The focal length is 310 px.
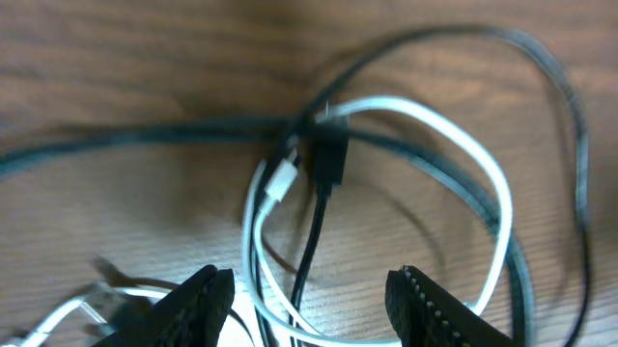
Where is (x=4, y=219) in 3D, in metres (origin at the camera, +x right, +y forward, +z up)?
(-0.125, 0.127, -0.018)

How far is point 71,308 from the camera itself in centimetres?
13.3

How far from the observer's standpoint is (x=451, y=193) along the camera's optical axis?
0.18 meters

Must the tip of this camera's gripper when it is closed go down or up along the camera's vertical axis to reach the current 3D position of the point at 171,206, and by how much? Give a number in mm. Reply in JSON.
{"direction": "up", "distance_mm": 19}

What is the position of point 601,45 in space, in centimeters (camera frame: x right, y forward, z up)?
(19.4, 20.8, 8.6)

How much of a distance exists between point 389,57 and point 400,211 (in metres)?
0.08

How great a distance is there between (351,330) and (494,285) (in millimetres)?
95

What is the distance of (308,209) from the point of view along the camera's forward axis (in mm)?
159

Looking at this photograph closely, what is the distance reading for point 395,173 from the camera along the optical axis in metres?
0.17

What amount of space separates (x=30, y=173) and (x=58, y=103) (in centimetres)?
3.1

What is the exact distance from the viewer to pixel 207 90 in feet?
0.48

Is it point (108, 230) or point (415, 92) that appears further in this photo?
point (415, 92)

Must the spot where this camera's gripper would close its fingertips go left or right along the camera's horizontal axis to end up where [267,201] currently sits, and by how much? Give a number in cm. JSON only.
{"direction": "left", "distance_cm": 1.9}

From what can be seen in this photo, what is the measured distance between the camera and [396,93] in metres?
0.17

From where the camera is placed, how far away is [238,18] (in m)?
0.15

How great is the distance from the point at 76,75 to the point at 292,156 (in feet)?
0.33

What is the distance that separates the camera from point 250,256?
0.15 metres

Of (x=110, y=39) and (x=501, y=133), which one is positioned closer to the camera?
(x=110, y=39)

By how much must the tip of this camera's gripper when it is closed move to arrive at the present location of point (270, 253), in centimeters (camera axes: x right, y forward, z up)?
(-1.9, 5.9, -0.6)

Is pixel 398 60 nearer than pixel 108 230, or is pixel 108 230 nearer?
pixel 108 230

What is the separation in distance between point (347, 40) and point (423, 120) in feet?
0.20

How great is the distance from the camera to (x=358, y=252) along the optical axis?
16.7cm

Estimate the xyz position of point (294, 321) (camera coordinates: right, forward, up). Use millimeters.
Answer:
(-8, 157, -74)

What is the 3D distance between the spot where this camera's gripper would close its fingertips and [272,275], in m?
0.06

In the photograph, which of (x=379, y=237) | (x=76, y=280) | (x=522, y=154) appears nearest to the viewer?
(x=76, y=280)

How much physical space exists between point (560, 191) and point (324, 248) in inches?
6.42

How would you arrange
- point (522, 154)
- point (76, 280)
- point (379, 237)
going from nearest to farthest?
point (76, 280) < point (379, 237) < point (522, 154)
